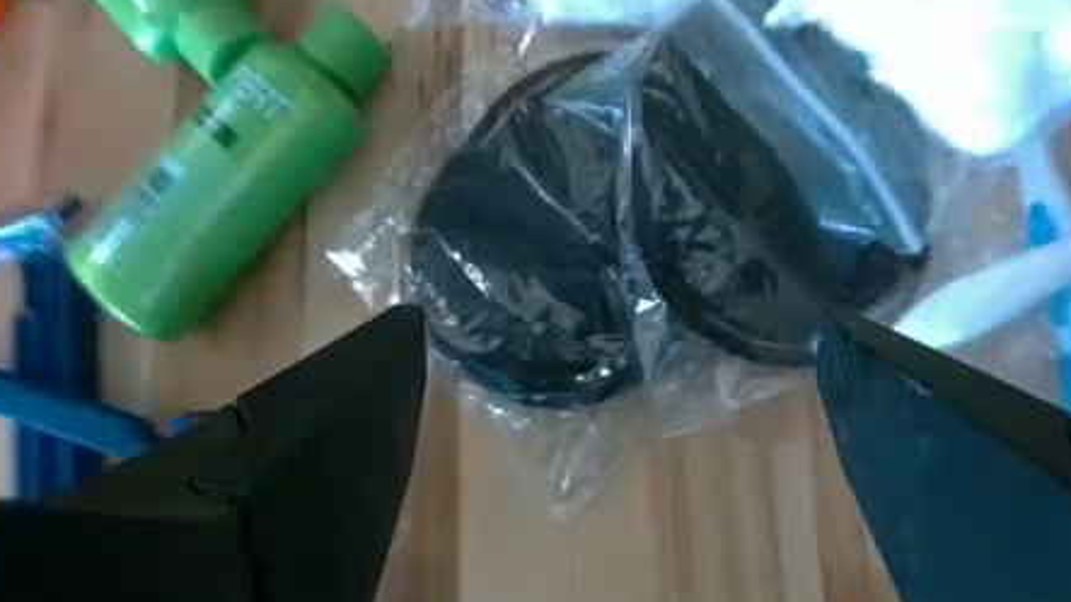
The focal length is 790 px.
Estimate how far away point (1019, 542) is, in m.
0.07
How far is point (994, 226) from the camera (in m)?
0.18
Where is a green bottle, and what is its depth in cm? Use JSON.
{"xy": [163, 252], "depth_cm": 19.9}
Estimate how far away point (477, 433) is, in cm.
20.3
